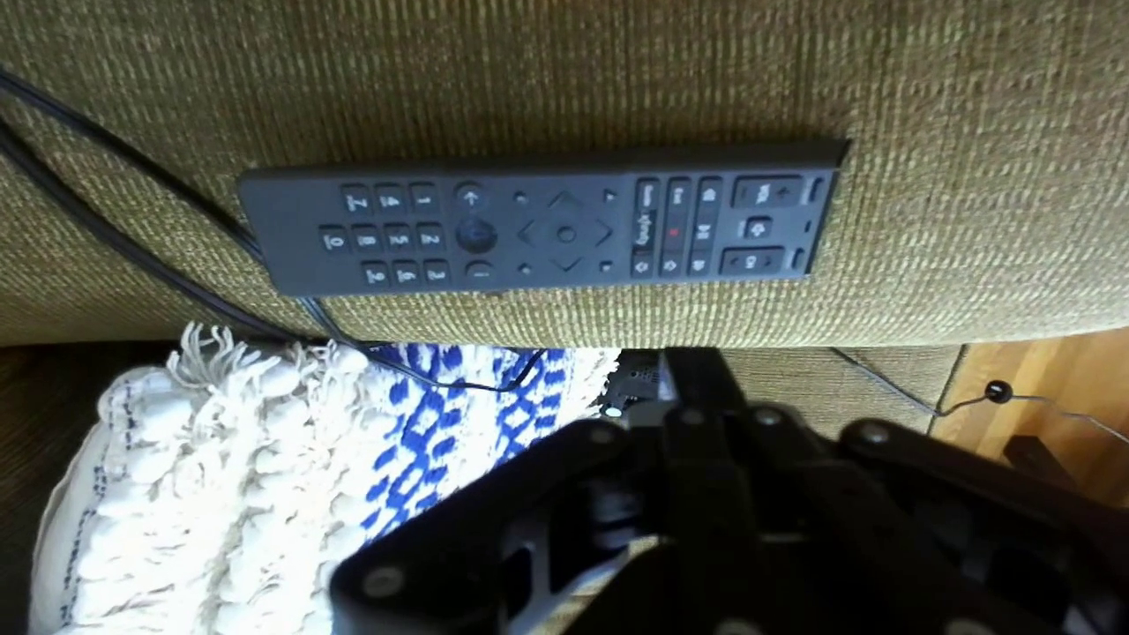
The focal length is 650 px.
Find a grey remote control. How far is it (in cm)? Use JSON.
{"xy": [672, 214], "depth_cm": 19.3}
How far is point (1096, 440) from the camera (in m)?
1.235
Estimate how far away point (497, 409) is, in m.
0.462
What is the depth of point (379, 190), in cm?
18.2
